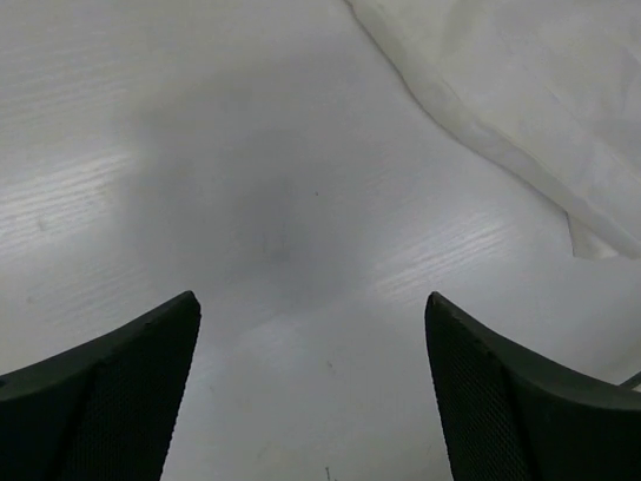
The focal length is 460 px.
In camera coordinates, the spot at (184, 186) has a depth of 28.6 cm.
Looking at the spot at (363, 428) and the spot at (21, 386), what sits nearer the lens is the spot at (21, 386).
With the spot at (104, 179) set to zero depth, the spot at (376, 327) sits at 7.3 cm.
Of the pair the spot at (633, 269) and the spot at (491, 79), the one farther out is the spot at (633, 269).
